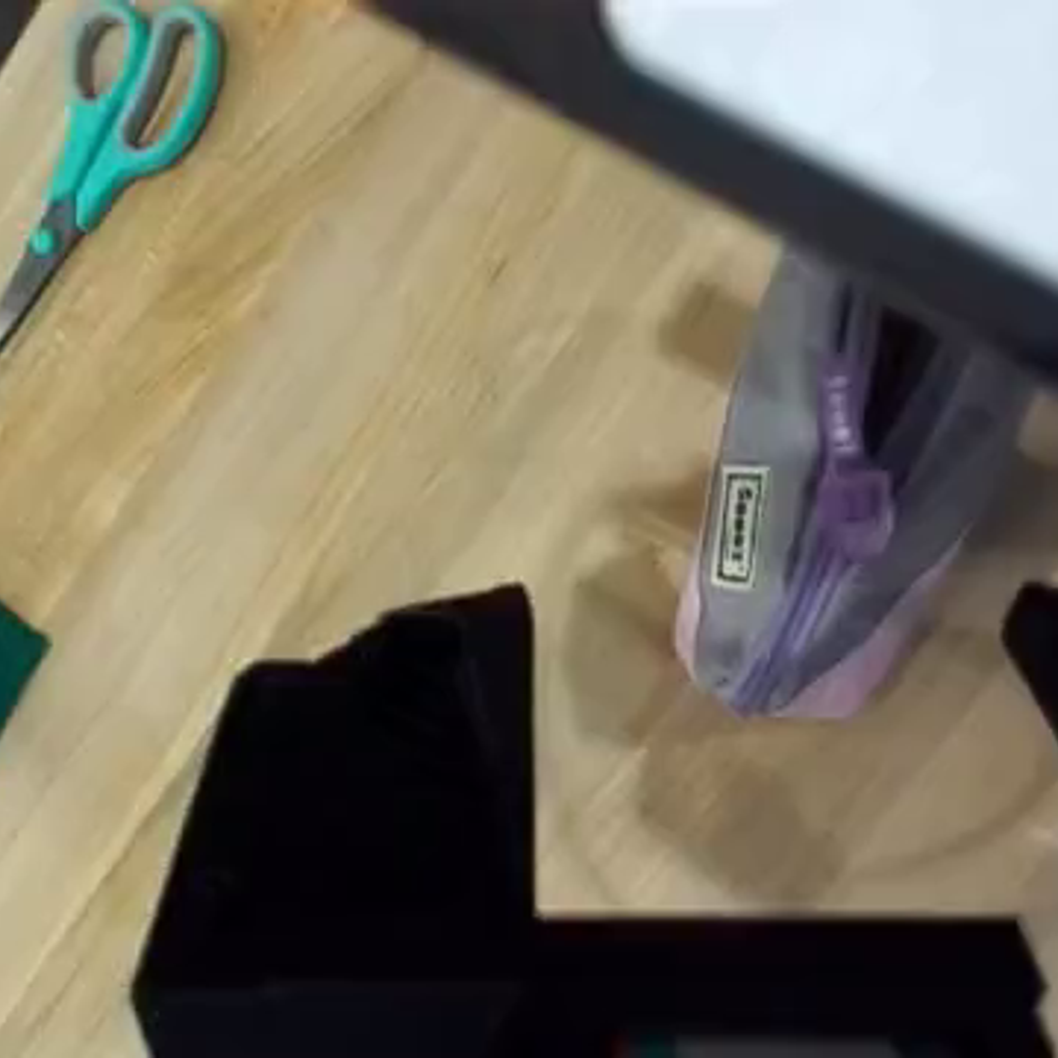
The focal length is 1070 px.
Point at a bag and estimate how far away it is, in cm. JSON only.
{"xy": [877, 409], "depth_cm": 29.0}
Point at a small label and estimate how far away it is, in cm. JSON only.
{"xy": [742, 480], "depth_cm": 32.5}
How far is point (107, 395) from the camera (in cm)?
47.0
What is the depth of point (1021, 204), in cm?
10.6
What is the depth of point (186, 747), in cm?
45.2
